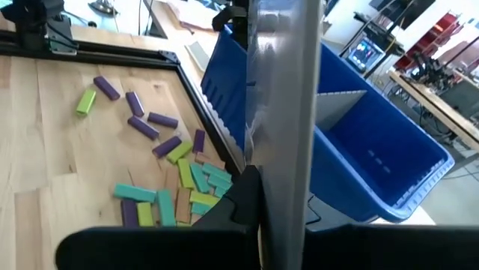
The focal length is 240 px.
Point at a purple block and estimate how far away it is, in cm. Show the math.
Pixel: (103, 85)
Edge pixels: (95, 77), (117, 99)
Span in the image = √((117 - 95)² + (99 - 77)²) = 31 px
Real span ≈ 8.1 cm
Distance from the camera = focal length · real span / span in the image = 240 · 8.1 / 31 = 62.7 cm
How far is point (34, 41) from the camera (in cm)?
55.3
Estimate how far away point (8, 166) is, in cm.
40.4
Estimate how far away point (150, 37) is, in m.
0.86
